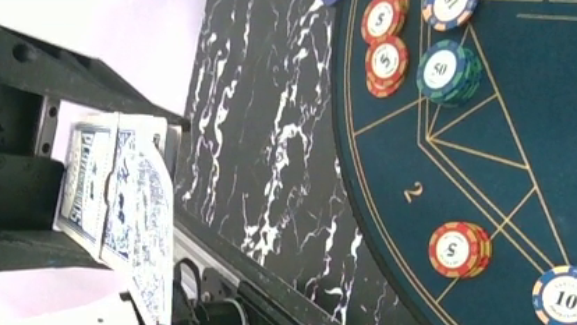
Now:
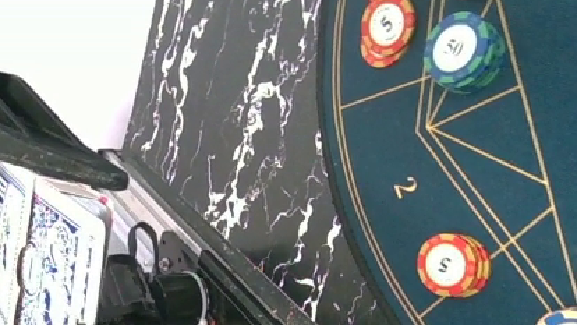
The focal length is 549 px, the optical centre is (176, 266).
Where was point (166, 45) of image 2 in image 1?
[202, 107]
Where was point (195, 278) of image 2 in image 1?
[235, 304]
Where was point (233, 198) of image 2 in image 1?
[266, 228]
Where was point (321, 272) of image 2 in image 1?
[347, 280]
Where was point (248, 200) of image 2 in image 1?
[280, 227]
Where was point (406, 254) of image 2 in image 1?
[419, 247]
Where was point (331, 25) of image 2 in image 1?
[340, 70]
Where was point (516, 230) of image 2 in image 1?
[508, 211]
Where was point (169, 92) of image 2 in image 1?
[206, 146]
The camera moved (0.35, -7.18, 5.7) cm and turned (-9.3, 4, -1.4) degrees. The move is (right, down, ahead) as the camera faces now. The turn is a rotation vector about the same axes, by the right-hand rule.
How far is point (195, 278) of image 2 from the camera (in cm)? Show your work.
Same point in image 1: (235, 304)
Lens distortion: small
Without the rotation = (235, 304) rotated by (9.3, -4, 1.4) degrees = (197, 216)
Disparity in y = 216 − 278 = -62 px
Pixels from centre = 216 − 266 = -50 px
Depth = (focal length × move down − pixels from centre × move ahead) ÷ disparity = (549 × (-7.18) − (-50) × 5.7) ÷ (-62) = (-3941.82 − (-285)) ÷ (-62) = -3656.82 ÷ (-62) = 59.0 cm
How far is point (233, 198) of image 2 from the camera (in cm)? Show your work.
Same point in image 1: (266, 228)
Lens distortion: small
Without the rotation = (266, 228) rotated by (9.3, -4, 1.4) degrees = (231, 139)
Disparity in y = 139 − 198 = -59 px
Pixels from centre = 139 − 266 = -127 px
Depth = (focal length × move down − pixels from centre × move ahead) ÷ disparity = (549 × (-7.18) − (-127) × 5.7) ÷ (-59) = (-3941.82 − (-723.9)) ÷ (-59) = -3217.92 ÷ (-59) = 54.5 cm
